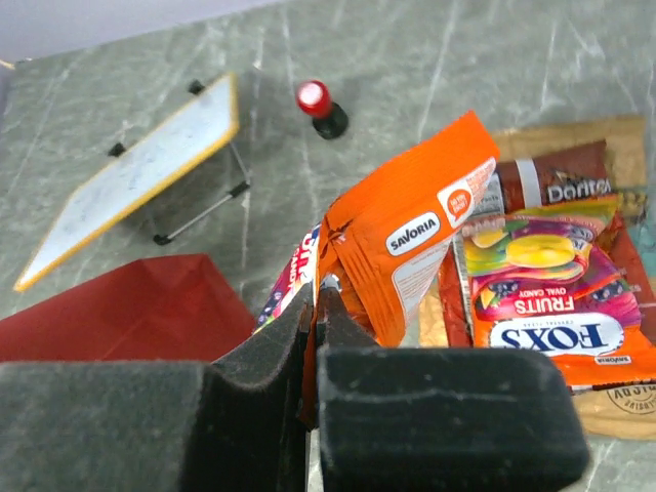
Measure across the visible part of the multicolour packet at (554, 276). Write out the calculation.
Physical size ≈ 15.3 cm
Endpoints: (544, 208), (570, 384)
Size in pixels = √((570 − 544)² + (384 − 208)²) = 178 px
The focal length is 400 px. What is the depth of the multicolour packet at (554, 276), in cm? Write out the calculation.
Depth = focal length × physical size / size in pixels = 400 × 15.3 / 178 = 34.4 cm
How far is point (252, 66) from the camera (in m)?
0.55
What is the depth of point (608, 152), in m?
0.37
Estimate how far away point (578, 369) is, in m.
0.31
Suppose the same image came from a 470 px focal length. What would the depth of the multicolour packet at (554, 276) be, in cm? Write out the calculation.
Depth = focal length × physical size / size in pixels = 470 × 15.3 / 178 = 40.4 cm
